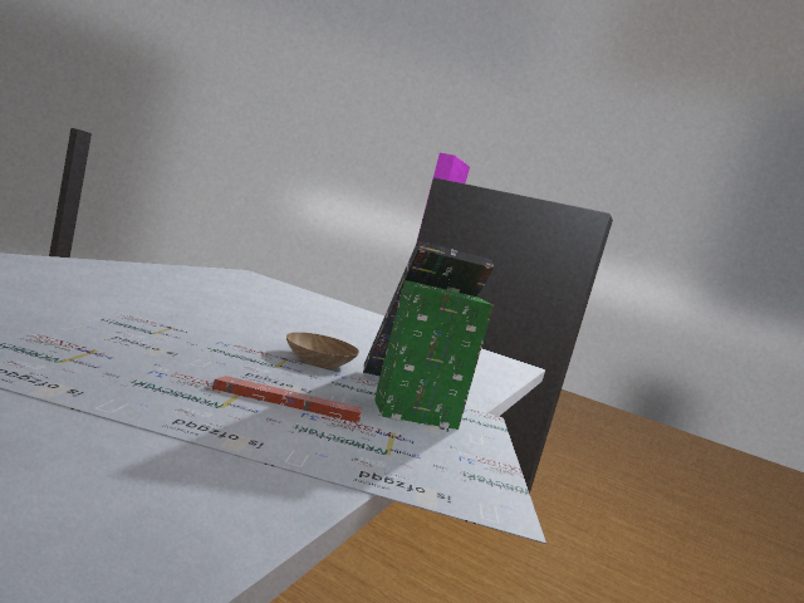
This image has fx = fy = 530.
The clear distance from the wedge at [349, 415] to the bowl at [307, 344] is 10.1 cm.
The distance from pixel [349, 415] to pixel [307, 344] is 24.8 cm.
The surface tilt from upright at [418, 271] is 34 deg.
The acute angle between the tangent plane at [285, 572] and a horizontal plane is 90 deg.
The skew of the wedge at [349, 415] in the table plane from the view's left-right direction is 2 deg.
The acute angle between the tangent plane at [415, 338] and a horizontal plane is 90 deg.
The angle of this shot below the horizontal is 7 deg.
